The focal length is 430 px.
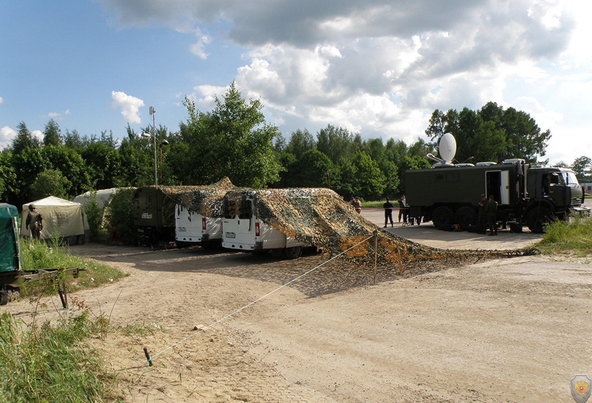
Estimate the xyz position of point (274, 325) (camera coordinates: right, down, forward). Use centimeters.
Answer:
(-33, 186, 654)

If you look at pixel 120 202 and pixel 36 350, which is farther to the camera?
pixel 120 202

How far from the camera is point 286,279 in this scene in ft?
32.9

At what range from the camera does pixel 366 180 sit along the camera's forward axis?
220 feet

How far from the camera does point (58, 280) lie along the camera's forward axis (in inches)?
272

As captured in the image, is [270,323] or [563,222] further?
[563,222]

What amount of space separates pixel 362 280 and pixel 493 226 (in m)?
11.1

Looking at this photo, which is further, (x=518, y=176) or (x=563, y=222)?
(x=518, y=176)

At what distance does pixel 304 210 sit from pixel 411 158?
68.6 m

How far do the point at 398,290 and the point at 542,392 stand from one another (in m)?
4.52

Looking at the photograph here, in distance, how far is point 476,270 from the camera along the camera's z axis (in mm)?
9860

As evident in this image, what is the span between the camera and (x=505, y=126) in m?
70.8

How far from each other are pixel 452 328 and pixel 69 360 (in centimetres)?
467

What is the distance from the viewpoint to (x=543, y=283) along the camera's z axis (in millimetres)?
8188

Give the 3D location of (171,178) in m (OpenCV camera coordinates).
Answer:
(-8.31, -1.55, 29.00)

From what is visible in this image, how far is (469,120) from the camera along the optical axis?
2578 inches

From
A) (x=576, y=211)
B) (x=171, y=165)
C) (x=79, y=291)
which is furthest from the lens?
(x=171, y=165)

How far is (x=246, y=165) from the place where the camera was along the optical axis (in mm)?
26929

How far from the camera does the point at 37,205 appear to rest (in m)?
18.2

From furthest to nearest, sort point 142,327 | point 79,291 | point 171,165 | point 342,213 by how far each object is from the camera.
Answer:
point 171,165 > point 342,213 > point 79,291 > point 142,327

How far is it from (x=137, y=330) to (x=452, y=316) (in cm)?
453

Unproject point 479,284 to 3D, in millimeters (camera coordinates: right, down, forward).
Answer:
(3576, 1618, 8454)

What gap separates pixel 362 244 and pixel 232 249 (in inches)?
227
